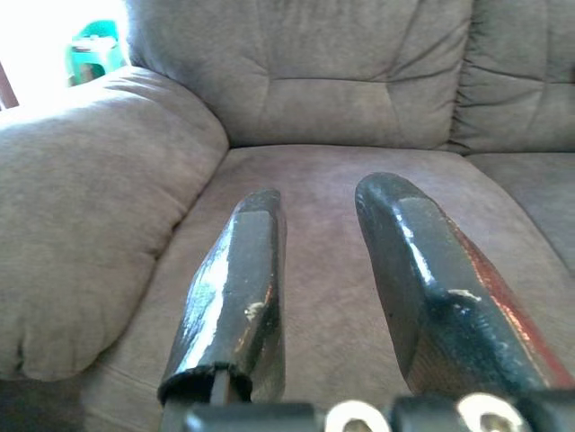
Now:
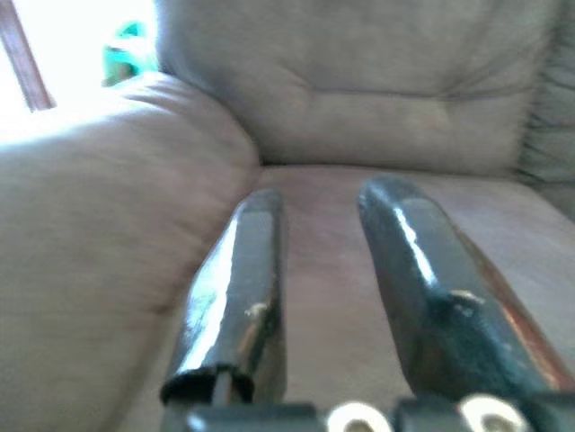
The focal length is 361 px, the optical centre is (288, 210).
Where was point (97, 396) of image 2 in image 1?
[111, 307]
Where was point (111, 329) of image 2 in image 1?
[117, 260]
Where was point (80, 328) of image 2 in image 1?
[94, 257]
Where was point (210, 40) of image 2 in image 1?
[179, 36]
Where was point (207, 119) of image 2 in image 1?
[181, 105]
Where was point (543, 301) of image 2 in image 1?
hidden
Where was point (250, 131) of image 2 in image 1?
[219, 116]
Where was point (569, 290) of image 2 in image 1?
[475, 223]
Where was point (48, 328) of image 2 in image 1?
[71, 255]
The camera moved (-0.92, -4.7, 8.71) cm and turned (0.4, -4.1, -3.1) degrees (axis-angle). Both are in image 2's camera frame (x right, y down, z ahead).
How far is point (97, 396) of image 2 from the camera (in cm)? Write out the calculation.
In image 1: (111, 307)
Lens distortion: small
With the camera's turn undone = (111, 307) rotated by (-0.4, 4.1, 3.1) degrees = (137, 298)
Disparity in y = 298 - 396 = -98 px
Pixels from centre = 298 - 210 = 88 px
Depth = (focal length * move down - pixels from centre * move ahead) / disparity = (361 * (-4.7) - 88 * 8.71) / (-98) = (-1696.7 - 766.48) / (-98) = -2463.18 / (-98) = 25.1 cm
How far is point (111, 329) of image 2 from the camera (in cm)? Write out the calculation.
In image 1: (117, 260)
Lens distortion: small
With the camera's turn undone = (117, 260) rotated by (-0.4, 4.1, 3.1) degrees = (145, 253)
Disparity in y = 253 - 329 = -76 px
Pixels from centre = 253 - 210 = 43 px
Depth = (focal length * move down - pixels from centre * move ahead) / disparity = (361 * (-4.7) - 43 * 8.71) / (-76) = (-1696.7 - 374.53) / (-76) = -2071.23 / (-76) = 27.3 cm
